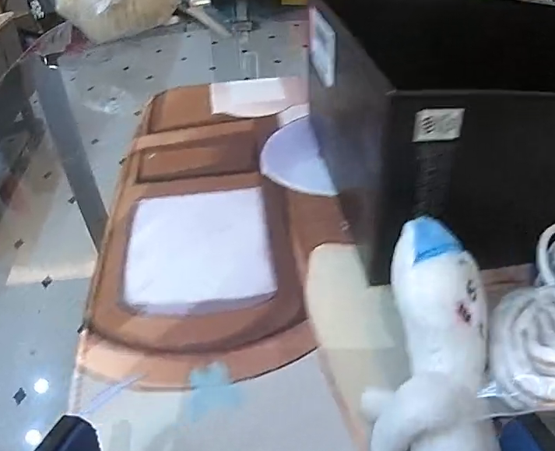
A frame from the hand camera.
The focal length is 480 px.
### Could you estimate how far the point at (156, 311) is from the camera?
16.1 centimeters

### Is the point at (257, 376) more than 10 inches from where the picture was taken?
no

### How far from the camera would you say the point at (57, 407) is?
13.4 centimeters

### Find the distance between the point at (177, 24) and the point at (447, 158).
36.4 centimeters

